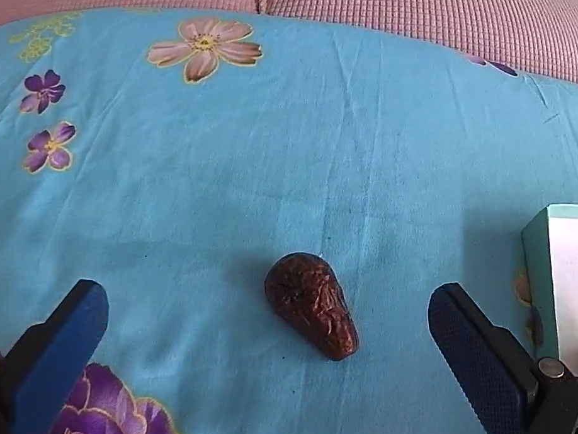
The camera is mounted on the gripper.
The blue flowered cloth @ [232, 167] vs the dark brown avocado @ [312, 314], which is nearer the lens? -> The dark brown avocado
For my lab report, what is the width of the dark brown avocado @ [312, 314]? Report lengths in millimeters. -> Roughly 30 millimeters
